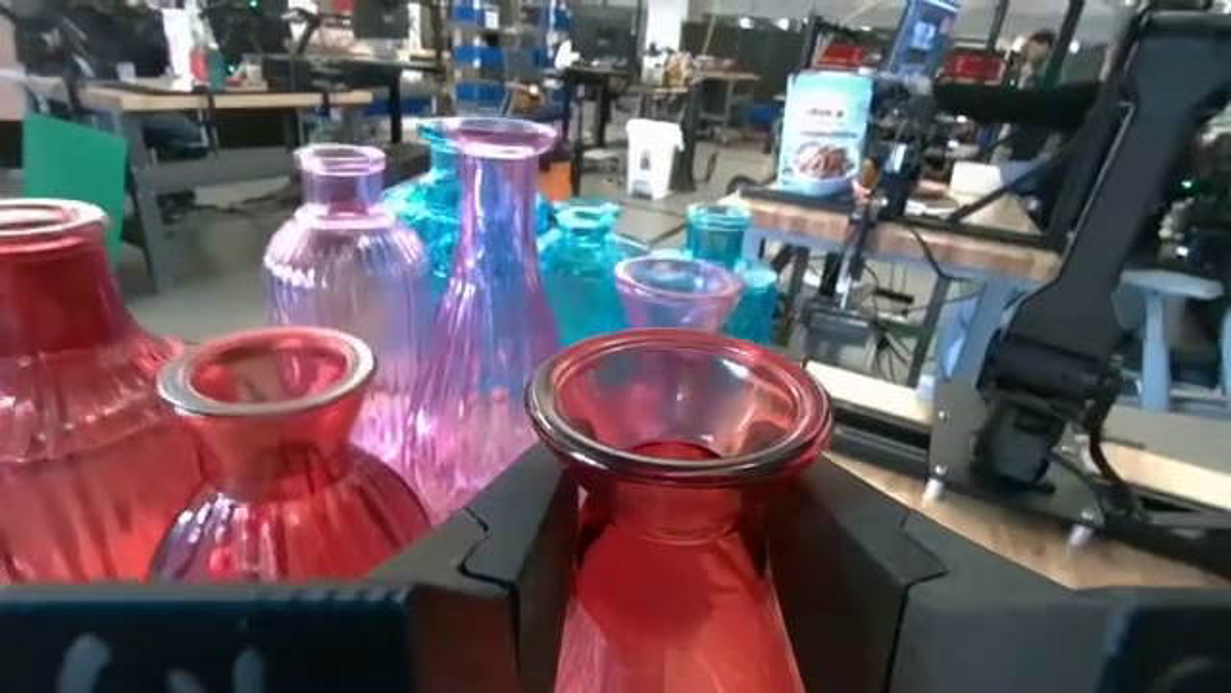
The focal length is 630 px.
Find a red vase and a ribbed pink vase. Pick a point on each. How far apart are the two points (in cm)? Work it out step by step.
Red vase: at (681, 416), depth ≈ 10.9 cm
Ribbed pink vase: at (497, 337), depth ≈ 20.4 cm
Offset across the image ≈ 5.3 cm
Depth offset = 20.4 − 10.9 = 9.5 cm
Distance = √(offset across the image² + depth offset²) = √(5.3² + 9.5²) = 10.9 cm
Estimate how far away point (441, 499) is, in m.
0.21
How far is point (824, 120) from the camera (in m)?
1.53
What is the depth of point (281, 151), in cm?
328.6
